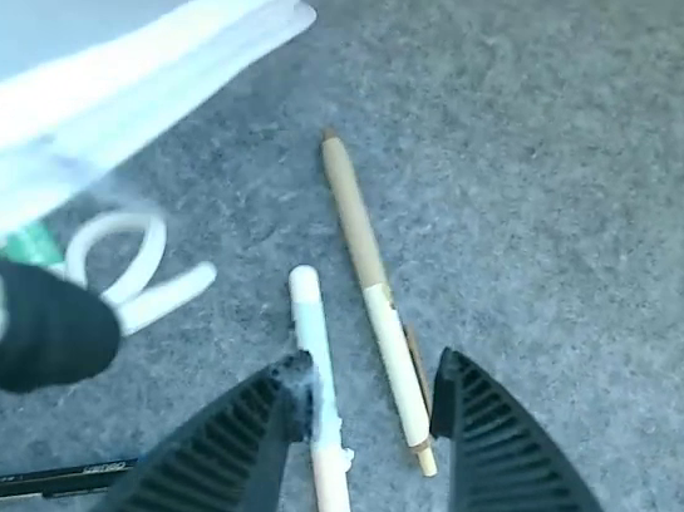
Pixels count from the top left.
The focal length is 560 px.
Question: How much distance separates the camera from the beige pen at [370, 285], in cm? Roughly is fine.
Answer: The beige pen at [370, 285] sits about 23cm away.

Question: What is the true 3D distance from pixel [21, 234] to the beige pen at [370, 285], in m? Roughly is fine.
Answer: Roughly 0.13m in a straight line.

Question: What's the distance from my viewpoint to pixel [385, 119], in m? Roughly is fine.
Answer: 0.24m from the camera.

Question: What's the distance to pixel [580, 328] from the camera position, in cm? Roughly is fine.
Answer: The depth is 23cm.

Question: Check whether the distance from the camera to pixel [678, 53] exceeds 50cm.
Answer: no

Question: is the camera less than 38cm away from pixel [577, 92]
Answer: yes

